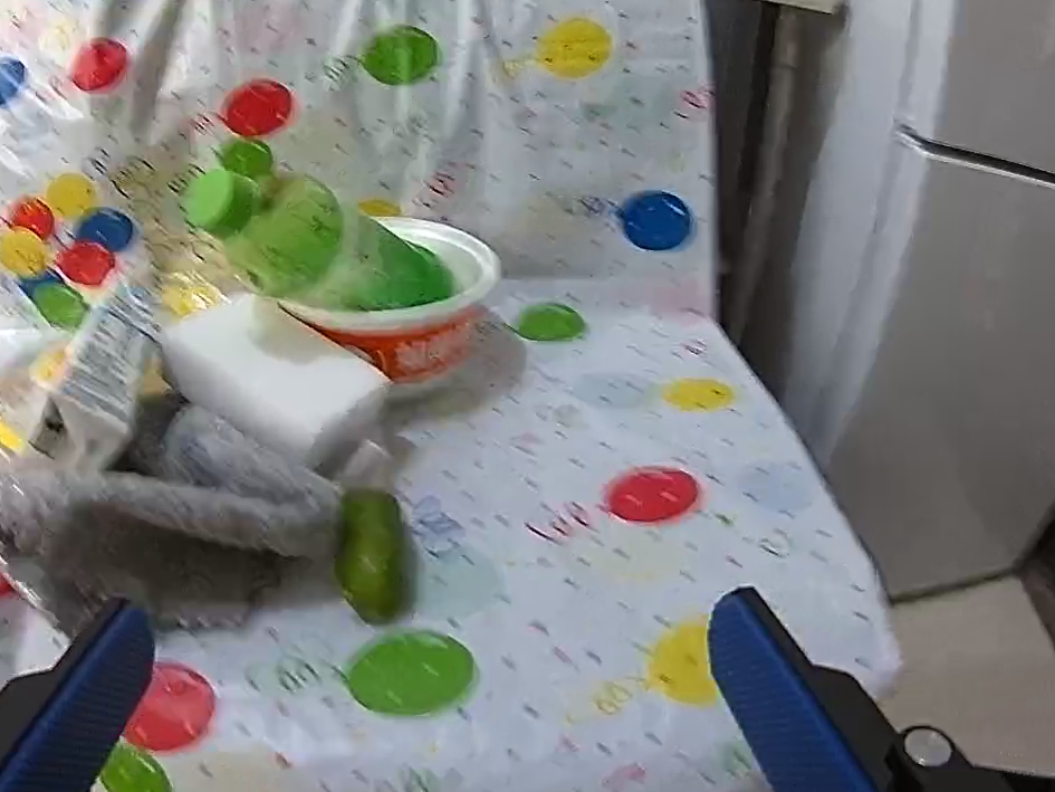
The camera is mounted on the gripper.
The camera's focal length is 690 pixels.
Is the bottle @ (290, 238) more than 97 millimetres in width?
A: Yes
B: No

B

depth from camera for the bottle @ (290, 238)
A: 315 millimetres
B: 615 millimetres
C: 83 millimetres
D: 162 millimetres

A

